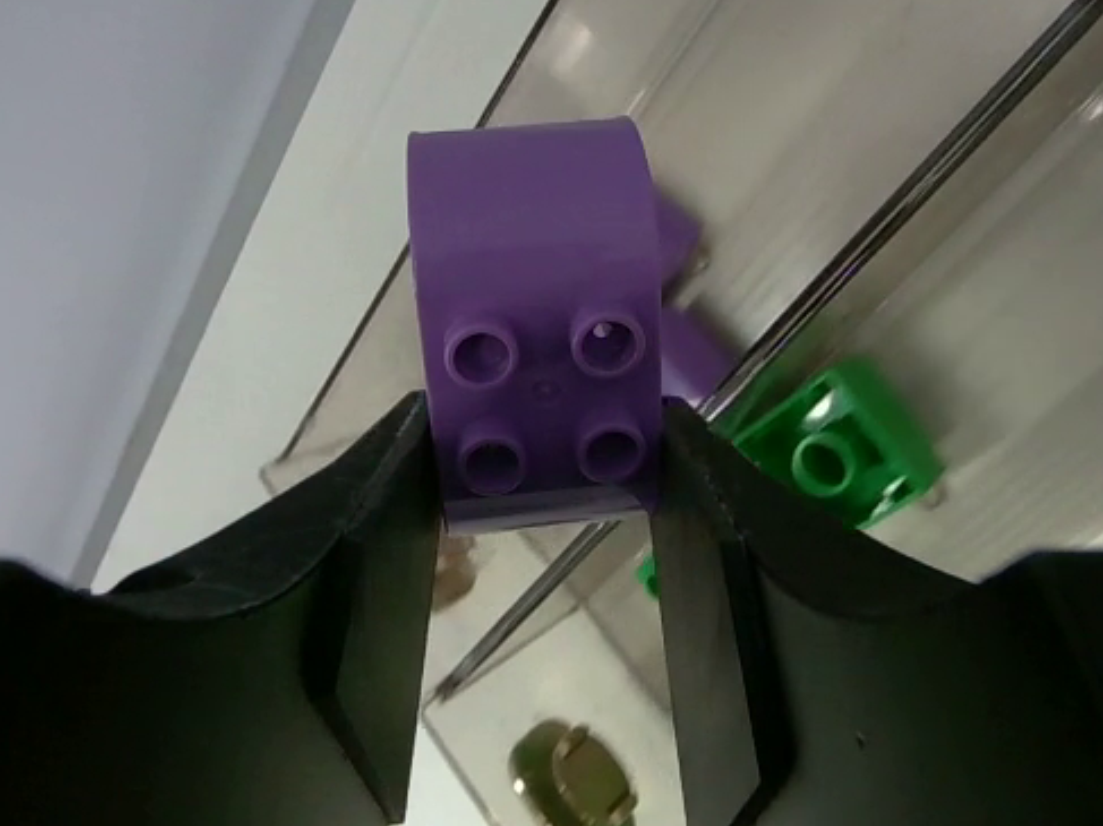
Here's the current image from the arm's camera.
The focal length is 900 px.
> Which way, left or right, should the rounded purple lego located at <526, 284> be dragged across the image to reach the green lego located at <841, 449>?
A: left
B: right
B
> Tell me whether the green lego located at <841, 449> has to head closer to the camera or farther from the camera to reach the rounded purple lego located at <526, 284>.
A: farther
B: closer
B
> To reach the green lego located at <841, 449> in this image, which way should the rounded purple lego located at <526, 284> go vertically?
A: up
B: down
B
> At a 8 cm opening, is the rounded purple lego located at <526, 284> too wide for the gripper fingers?
A: No
B: Yes
A
